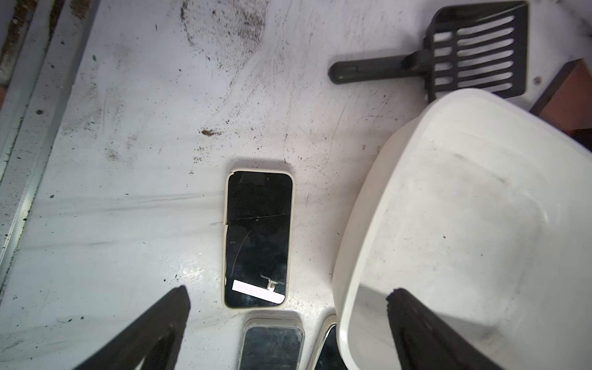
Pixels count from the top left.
- How far must the arm move sideways so the gripper is aligned with the phone at (260, 190) in meters?
- left by 0.034 m
